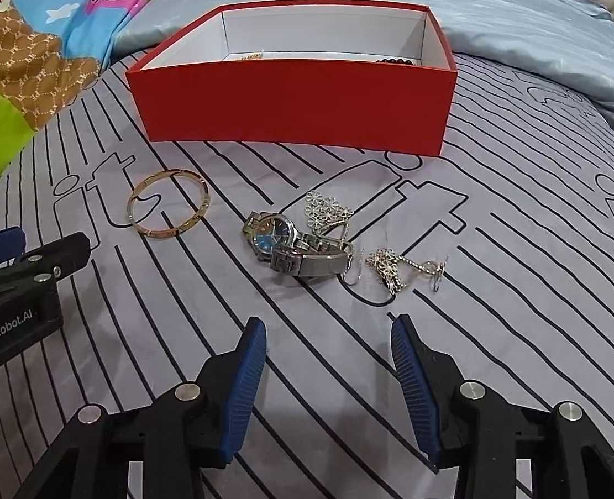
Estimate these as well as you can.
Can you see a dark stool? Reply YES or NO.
NO.
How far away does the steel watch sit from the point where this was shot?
About 0.169 metres.
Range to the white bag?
No white bag in view.
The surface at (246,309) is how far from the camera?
About 0.162 metres.
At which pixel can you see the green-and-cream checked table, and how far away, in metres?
Not in the image.
